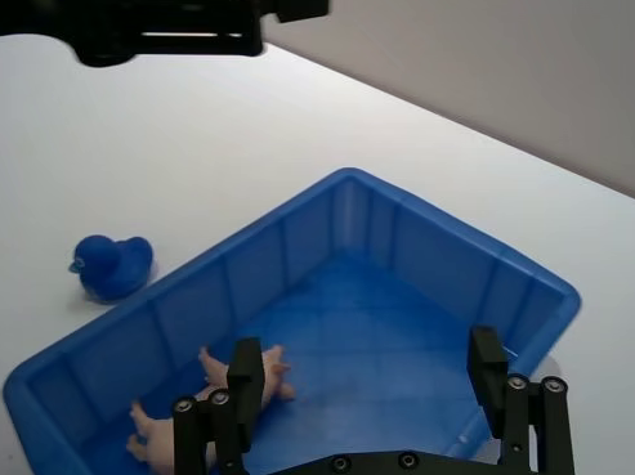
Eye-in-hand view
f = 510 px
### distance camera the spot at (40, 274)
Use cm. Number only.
39.6

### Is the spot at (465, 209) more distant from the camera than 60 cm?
No.

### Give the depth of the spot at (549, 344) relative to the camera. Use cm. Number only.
24.8

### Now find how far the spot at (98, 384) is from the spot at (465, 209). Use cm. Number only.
30.8

